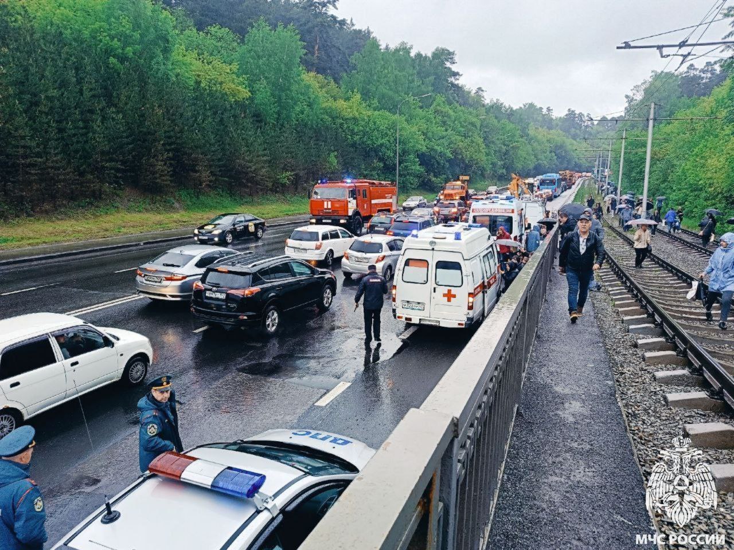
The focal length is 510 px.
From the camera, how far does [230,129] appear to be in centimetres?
4366

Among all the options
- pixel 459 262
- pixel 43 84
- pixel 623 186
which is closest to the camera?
pixel 459 262

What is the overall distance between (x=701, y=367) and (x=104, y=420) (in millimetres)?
8493

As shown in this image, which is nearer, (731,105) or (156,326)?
(156,326)

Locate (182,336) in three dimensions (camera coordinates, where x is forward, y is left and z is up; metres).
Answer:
(11.42, 4.15, -1.37)

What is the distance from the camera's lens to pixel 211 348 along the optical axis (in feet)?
35.1

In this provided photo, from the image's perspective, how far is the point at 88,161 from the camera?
103 ft

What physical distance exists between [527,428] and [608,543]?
1587 millimetres

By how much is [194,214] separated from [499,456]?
119 ft

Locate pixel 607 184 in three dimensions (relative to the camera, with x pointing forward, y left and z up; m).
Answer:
(67.12, -31.71, 11.98)

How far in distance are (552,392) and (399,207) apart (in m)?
51.8

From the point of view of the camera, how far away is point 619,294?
1318 cm

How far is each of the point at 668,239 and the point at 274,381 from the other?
85.0 feet

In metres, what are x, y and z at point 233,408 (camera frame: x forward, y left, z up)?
(7.93, 2.09, -2.08)

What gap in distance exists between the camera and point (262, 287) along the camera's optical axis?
38.0 feet

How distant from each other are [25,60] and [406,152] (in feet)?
147

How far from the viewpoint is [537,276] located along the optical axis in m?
7.37

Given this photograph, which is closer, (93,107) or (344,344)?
(344,344)

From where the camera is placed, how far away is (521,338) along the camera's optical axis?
4.86 metres

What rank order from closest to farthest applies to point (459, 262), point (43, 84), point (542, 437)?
point (542, 437) < point (459, 262) < point (43, 84)

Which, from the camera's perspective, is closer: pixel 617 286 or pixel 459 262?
pixel 459 262

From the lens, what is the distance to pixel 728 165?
28.8m

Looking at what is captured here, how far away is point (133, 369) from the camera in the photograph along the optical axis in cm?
863
